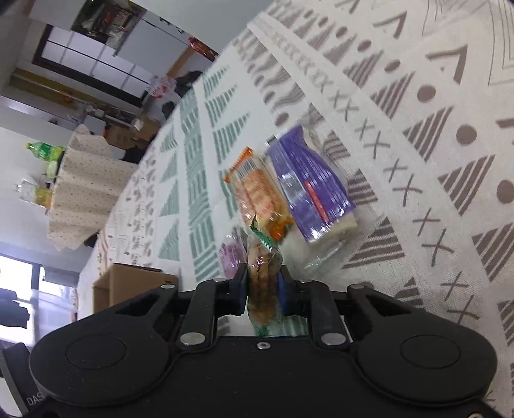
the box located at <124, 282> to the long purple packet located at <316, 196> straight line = 23.9 cm
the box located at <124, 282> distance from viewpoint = 24.4 cm
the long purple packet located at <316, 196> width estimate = 3.9 cm
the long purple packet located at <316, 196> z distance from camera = 16.3 cm
